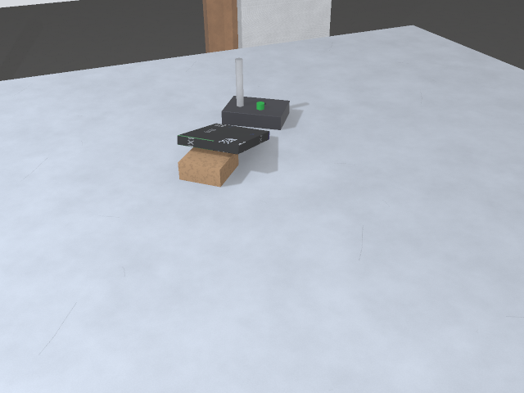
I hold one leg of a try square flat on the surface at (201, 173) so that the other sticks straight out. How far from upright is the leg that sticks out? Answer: 90°
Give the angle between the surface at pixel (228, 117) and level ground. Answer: 90°
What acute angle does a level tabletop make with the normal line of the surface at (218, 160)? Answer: 90°
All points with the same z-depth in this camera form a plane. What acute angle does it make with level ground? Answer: 58°
